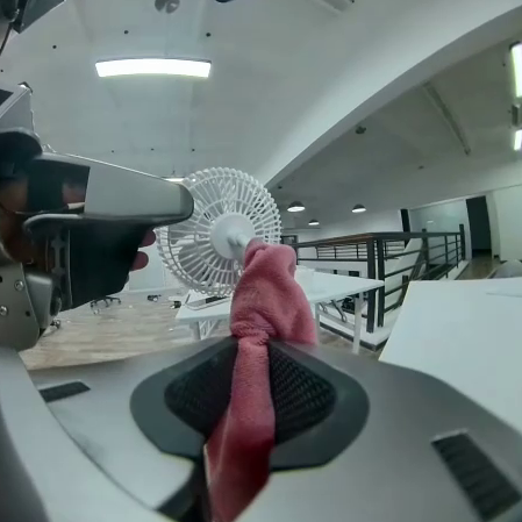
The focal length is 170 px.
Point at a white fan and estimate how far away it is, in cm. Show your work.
Position in the image: (201, 249)
Edges: (173, 272), (257, 182)
Span in the image = sqrt((257 - 173)^2 + (272 - 182)^2) = 123 px
Actual span ≈ 13.1 cm
Distance from the camera = focal length * actual span / span in the image = 170 * 13.1 / 123 = 18.1 cm
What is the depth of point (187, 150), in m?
4.023
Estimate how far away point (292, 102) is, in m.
2.021
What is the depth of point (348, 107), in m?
1.258
